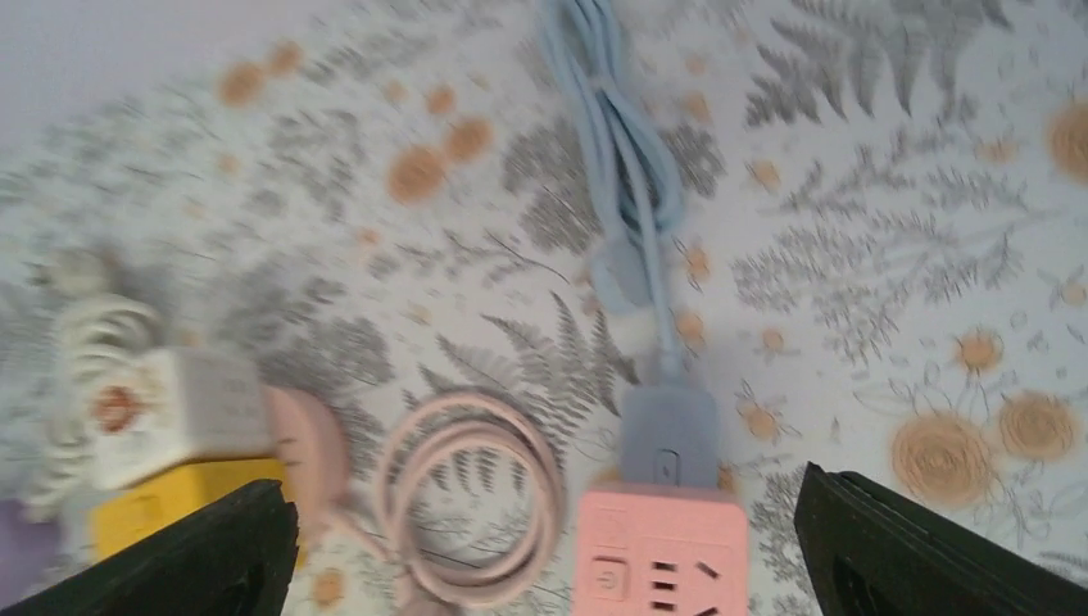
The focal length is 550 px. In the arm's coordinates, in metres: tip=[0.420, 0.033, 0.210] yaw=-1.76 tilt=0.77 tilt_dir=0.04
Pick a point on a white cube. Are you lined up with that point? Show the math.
White cube: at (175, 407)
Where the gripper would land if lowered straight down: (630, 494)
Error right in the picture ≈ -0.207 m
Error up in the picture ≈ 0.038 m
Picture right, in the arm's axes = (cos(yaw), sin(yaw)) = (cos(-1.76), sin(-1.76)) = (-0.188, -0.982)
Picture up, in the arm's axes = (-sin(yaw), cos(yaw)) = (0.982, -0.188)
Move = error right · picture right + error up · picture up = -0.207 · (-0.188, -0.982) + 0.038 · (0.982, -0.188) = (0.076, 0.196) m
Target = tip + move = (0.420, 0.033) + (0.076, 0.196) = (0.496, 0.229) m
Length of the move = √(0.076² + 0.196²) = 0.210 m
Lined up (within 0.02 m)? 0.210 ≥ 0.02, so no
